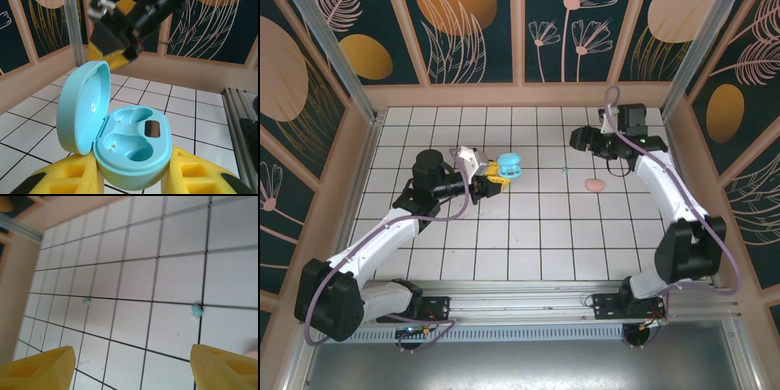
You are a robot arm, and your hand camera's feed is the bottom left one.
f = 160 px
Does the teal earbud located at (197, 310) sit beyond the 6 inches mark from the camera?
yes
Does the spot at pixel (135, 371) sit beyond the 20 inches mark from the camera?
no
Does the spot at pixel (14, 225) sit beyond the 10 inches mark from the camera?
yes
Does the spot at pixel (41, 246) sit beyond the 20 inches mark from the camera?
yes
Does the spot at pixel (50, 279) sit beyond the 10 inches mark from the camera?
yes
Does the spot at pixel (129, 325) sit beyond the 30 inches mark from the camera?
no
